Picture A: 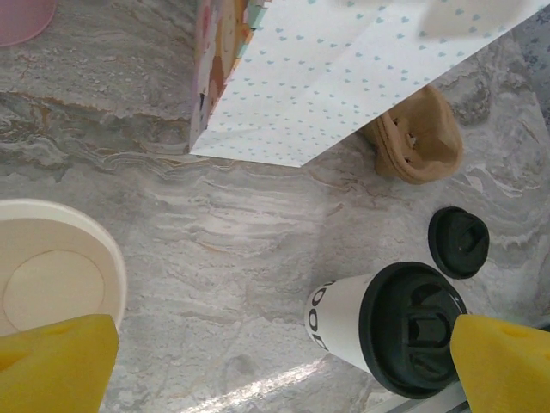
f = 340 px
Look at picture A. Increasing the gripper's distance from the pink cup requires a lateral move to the right.
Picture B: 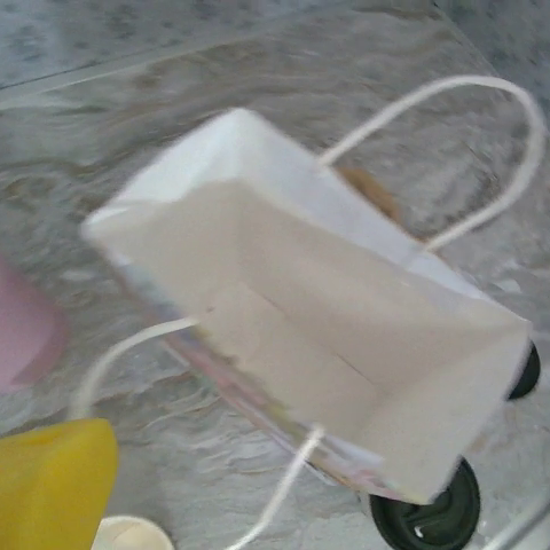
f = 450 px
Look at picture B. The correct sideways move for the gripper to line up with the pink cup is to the left.
